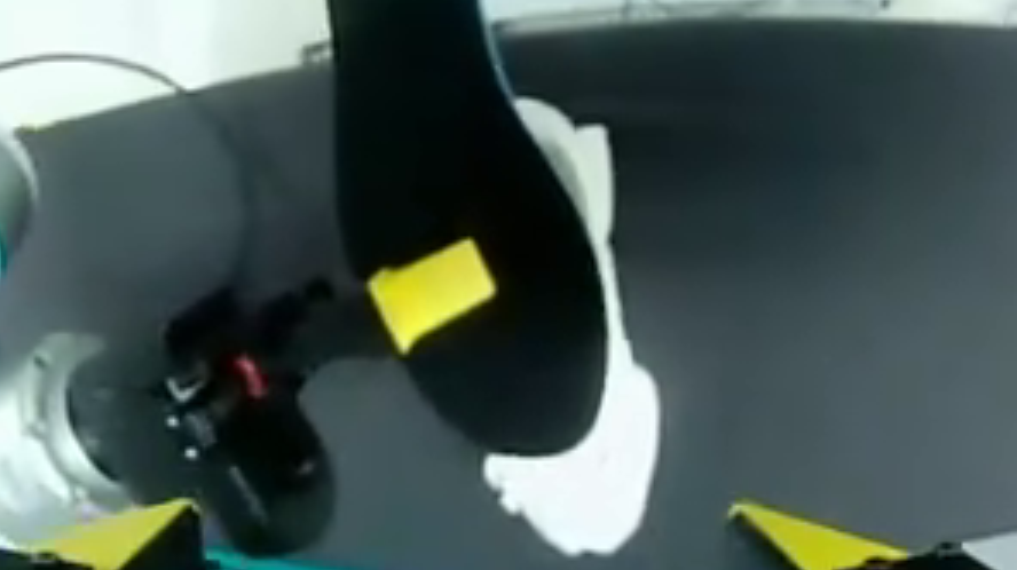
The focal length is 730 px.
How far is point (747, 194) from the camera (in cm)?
45.4
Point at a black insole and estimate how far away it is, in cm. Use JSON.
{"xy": [441, 163], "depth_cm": 25.5}
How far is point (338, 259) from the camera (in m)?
0.527
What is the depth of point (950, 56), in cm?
41.1
